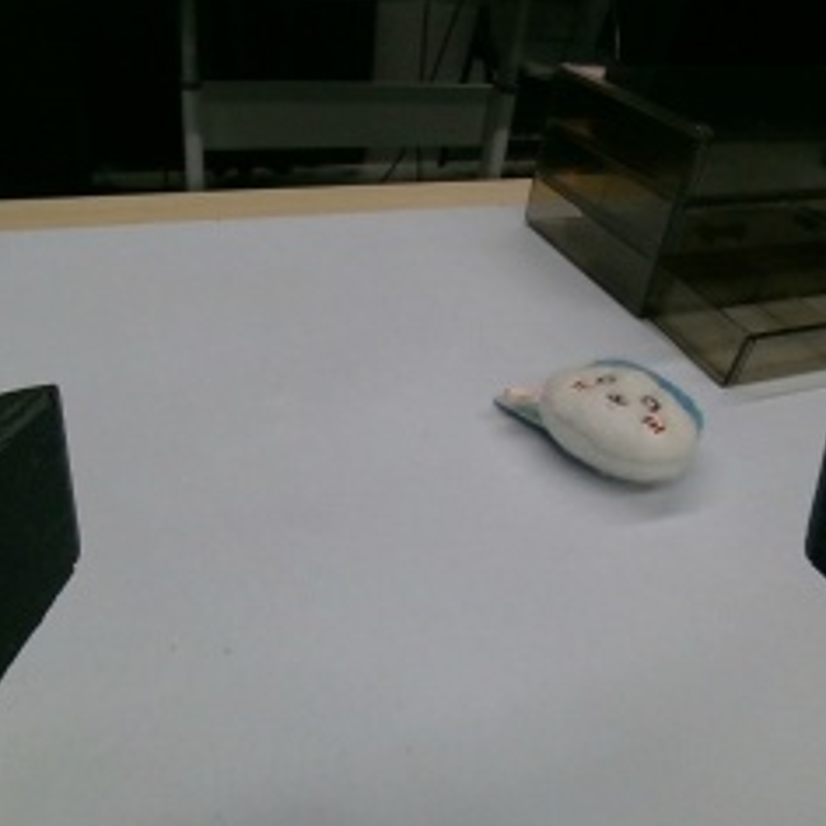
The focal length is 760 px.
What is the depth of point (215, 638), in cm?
23.3
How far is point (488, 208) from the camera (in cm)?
53.7
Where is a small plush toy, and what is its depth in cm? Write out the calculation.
Pixel: (610, 411)
Endpoints: (548, 382), (692, 454)
Span in pixels = √((692 - 548)² + (454 - 382)²) = 161 px
True span ≈ 6.3 cm
Depth = focal length × true span / span in pixels = 760 × 6.3 / 161 = 29.7 cm
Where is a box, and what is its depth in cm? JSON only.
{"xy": [750, 190], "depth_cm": 39.5}
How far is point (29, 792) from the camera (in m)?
0.192
